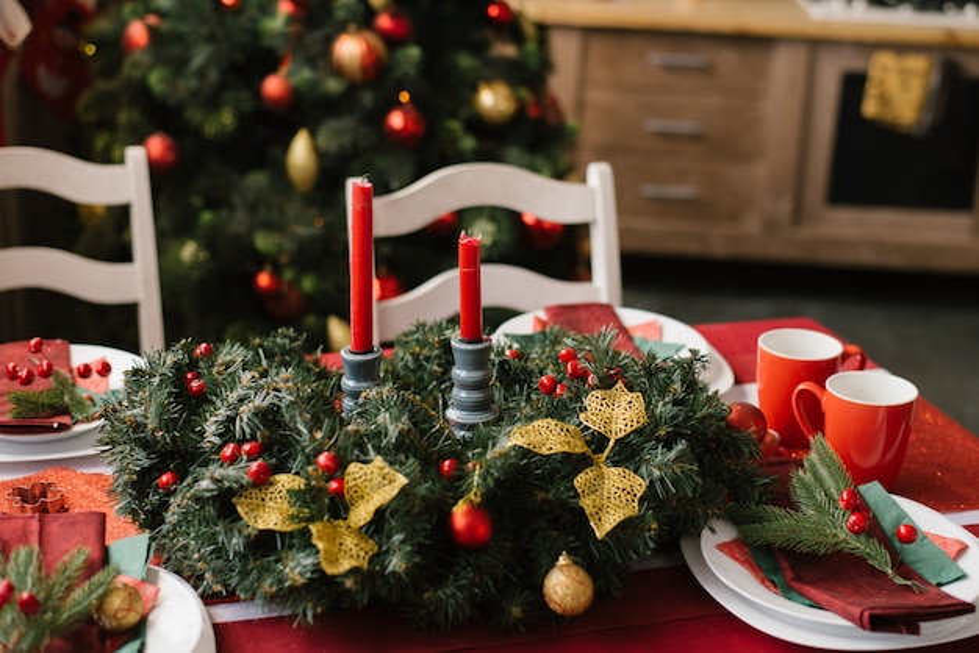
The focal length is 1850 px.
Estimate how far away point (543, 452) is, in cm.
154.5
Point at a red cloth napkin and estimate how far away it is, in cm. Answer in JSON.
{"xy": [868, 589], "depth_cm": 154.5}
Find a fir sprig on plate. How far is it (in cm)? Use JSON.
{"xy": [814, 516], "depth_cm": 160.3}
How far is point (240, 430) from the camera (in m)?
1.57
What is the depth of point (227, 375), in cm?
165.3
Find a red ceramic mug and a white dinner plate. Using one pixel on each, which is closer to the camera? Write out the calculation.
Red ceramic mug: pixel (860, 421), depth: about 172.3 cm
White dinner plate: pixel (671, 333), depth: about 209.9 cm
Compare the depths: 172.3 < 209.9
Closer to the camera: red ceramic mug
